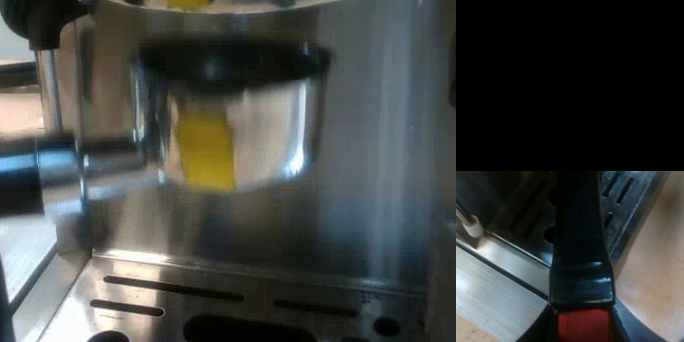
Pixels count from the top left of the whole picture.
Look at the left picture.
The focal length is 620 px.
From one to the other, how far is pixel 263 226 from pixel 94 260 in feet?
0.281

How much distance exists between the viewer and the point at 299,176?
26.4 cm

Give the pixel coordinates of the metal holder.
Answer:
[231, 135]

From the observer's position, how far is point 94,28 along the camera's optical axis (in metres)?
0.254

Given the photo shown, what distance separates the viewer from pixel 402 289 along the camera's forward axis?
27.7 cm

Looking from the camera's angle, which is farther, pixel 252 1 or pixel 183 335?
pixel 183 335

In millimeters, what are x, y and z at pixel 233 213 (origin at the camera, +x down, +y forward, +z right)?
(19, 281, 2)

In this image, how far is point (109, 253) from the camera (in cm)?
30.6

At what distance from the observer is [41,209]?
183mm

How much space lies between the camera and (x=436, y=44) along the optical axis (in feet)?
0.753

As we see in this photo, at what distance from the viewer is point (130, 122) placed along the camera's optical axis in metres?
0.269

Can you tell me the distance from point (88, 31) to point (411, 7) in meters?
0.126

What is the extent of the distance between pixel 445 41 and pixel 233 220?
0.116 m

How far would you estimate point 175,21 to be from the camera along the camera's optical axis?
24.2 cm

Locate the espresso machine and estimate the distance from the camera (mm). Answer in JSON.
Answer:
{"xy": [385, 104], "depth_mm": 243}

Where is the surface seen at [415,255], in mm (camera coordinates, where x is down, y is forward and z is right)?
(36, 271, 79)

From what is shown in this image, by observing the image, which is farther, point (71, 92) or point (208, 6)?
point (71, 92)

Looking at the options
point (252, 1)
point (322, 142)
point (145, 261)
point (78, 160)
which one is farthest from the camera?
point (145, 261)

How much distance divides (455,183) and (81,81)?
0.158m
